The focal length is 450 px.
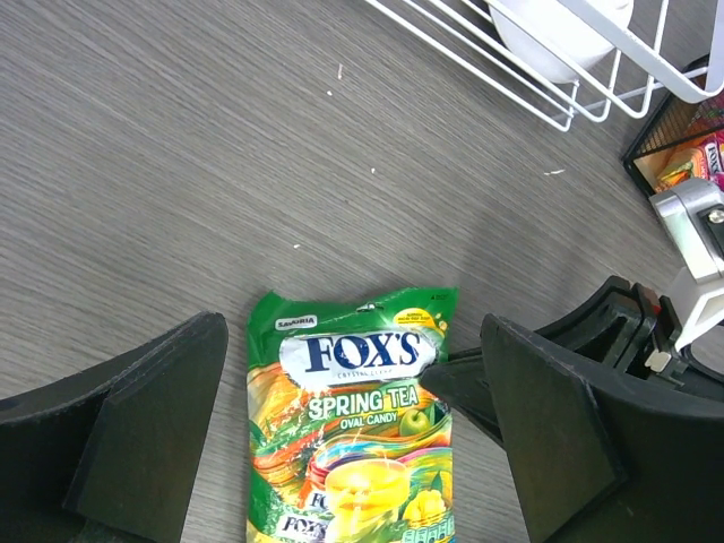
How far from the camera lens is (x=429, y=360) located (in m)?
0.264

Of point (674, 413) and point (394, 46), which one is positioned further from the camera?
point (394, 46)

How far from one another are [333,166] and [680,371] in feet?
0.680

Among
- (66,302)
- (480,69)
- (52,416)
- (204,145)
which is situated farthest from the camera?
(480,69)

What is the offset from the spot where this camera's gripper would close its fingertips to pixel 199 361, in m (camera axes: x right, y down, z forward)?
(-0.043, 0.006, -0.025)

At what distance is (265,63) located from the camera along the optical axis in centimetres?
26.4

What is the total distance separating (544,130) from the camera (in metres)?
0.349

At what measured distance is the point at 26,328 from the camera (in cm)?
20.7

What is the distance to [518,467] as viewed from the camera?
0.118 m

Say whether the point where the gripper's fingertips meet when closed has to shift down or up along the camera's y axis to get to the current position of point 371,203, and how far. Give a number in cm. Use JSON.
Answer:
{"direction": "up", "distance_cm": 6.3}

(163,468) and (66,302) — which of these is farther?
(66,302)

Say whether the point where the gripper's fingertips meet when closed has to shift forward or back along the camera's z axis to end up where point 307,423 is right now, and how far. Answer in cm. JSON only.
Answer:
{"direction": "forward", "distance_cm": 7.9}

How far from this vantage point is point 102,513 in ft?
0.257

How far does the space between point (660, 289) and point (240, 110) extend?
14.69 inches

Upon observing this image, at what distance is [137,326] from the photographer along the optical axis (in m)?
0.226

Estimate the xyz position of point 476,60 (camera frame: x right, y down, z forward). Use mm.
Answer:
(84, -158, 326)

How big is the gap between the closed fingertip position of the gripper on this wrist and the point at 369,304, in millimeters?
112

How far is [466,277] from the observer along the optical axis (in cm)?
30.7

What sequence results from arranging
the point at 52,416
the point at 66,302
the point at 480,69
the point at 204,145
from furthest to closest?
the point at 480,69 → the point at 204,145 → the point at 66,302 → the point at 52,416

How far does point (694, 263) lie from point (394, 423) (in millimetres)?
164

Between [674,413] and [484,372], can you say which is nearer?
[674,413]

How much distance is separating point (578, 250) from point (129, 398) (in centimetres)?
34.6

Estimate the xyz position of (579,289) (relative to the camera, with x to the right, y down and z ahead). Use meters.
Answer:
(0.171, 0.012, 0.349)

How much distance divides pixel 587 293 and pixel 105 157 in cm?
34.4

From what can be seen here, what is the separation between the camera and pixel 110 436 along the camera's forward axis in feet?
0.263

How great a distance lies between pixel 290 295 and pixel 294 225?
0.042 metres

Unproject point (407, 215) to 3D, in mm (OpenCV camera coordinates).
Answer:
(29, -39, 294)
